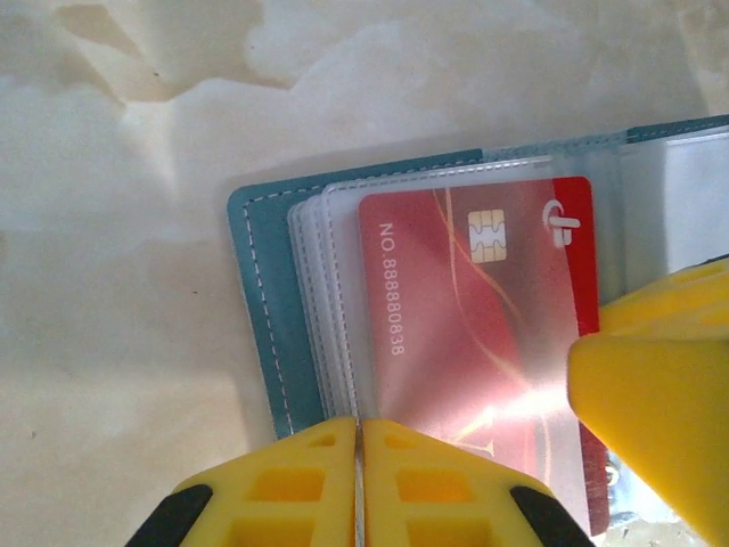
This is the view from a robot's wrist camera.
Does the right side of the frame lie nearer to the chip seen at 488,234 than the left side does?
yes
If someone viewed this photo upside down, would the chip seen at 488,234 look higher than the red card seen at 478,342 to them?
no
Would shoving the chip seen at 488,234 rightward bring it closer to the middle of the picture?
no
